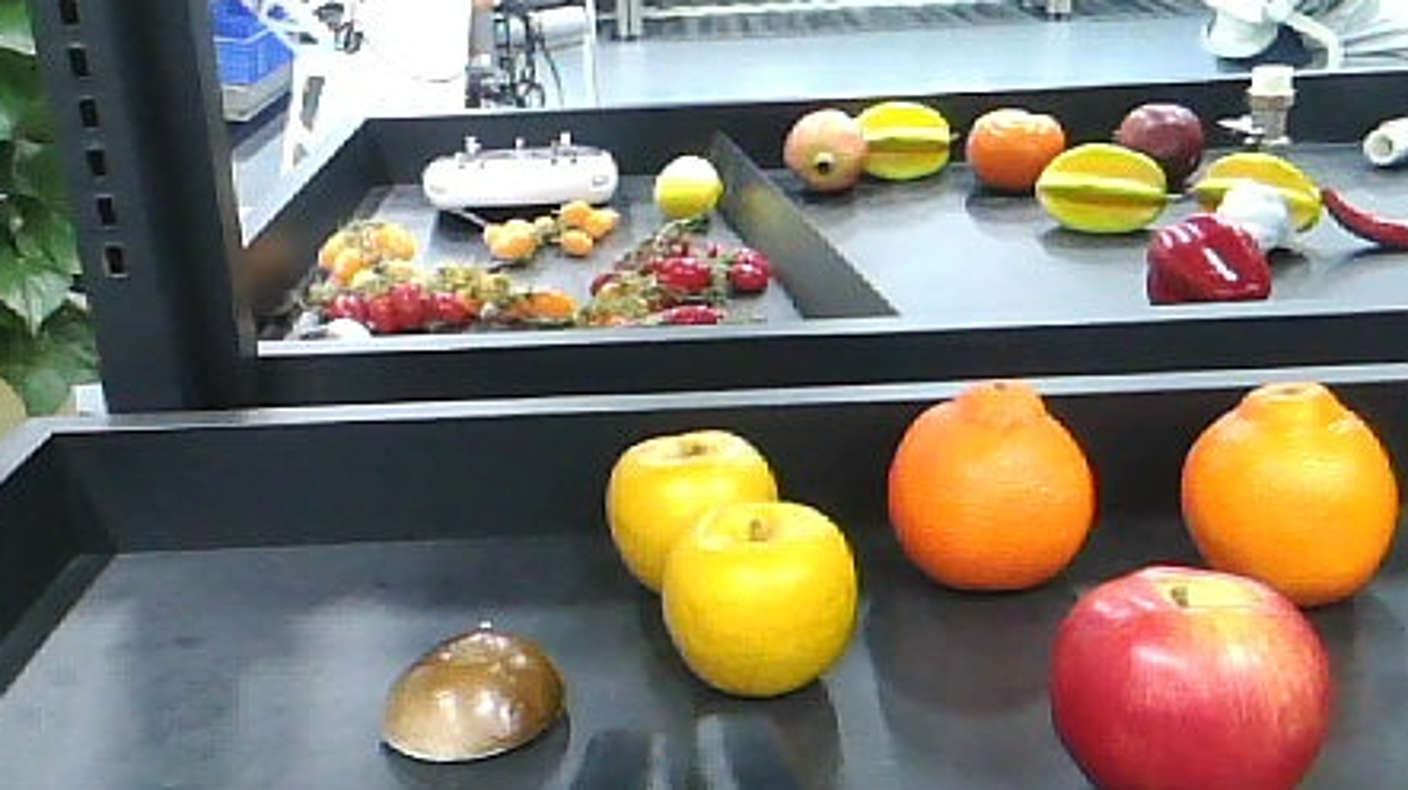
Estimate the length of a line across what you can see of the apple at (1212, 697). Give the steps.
Actual size ≈ 9.4 cm
Edges: (1052, 697), (1329, 697)
Size in pixels = 1329 - 1052 = 277 px
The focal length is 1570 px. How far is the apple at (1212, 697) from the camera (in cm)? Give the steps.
Distance = focal length × actual size / size in pixels = 1570 × 9.4 / 277 = 53.3 cm
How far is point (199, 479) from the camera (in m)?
0.82
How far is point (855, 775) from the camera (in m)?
0.61
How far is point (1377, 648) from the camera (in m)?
0.70
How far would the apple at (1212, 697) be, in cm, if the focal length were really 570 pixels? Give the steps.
Distance = focal length × actual size / size in pixels = 570 × 9.4 / 277 = 19.3 cm
